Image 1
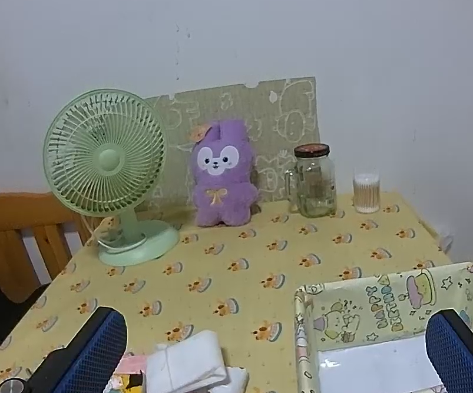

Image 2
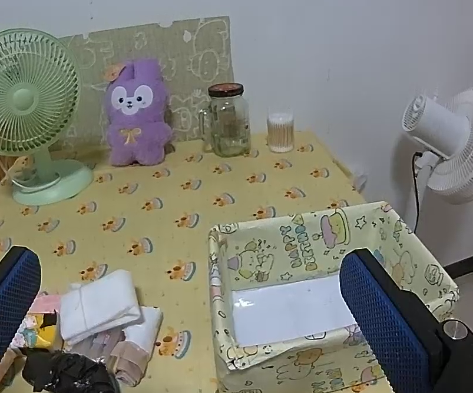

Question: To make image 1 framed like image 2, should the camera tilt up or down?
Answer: down

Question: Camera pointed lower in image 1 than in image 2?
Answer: no

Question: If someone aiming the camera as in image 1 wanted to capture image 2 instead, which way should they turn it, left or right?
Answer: right

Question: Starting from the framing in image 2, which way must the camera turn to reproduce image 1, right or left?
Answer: left

